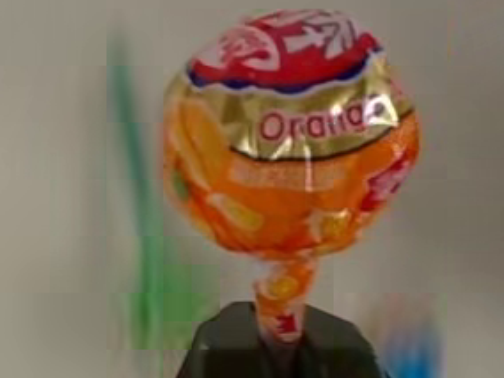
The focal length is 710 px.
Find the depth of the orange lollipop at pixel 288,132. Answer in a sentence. Relative to the camera, the orange lollipop at pixel 288,132 sits at a depth of 3.0 inches.
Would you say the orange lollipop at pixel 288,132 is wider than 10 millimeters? yes
